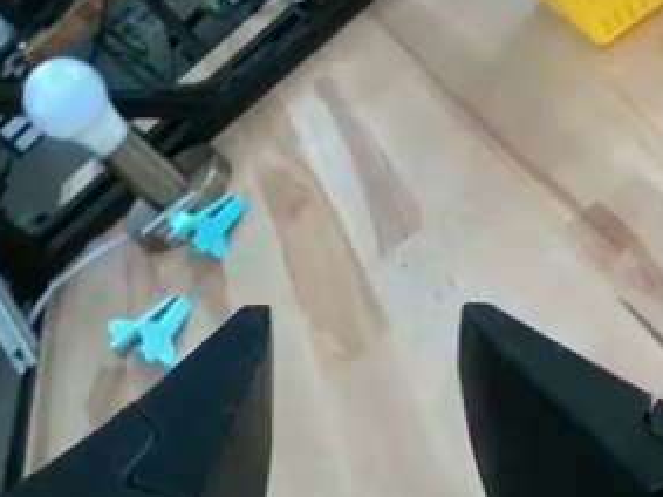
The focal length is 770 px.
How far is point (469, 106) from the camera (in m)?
0.45
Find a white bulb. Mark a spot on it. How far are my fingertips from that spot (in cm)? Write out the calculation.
Where the fingertips would meet: pixel (382, 345), depth ~ 10.9 cm
White bulb: pixel (66, 101), depth ~ 53.3 cm
Forward = object depth - fingertip depth = 53.3 - 10.9 = 42.4 cm
Right of the fingertips ~ -17.9 cm
Down from the fingertips ~ -9.7 cm
Straight-line distance = sqrt(forward**2 + right**2 + down**2) = sqrt(42.4**2 + (-17.9)**2 + (-9.7)**2) = 47.0 cm
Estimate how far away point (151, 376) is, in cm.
48.2
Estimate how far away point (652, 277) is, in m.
0.29
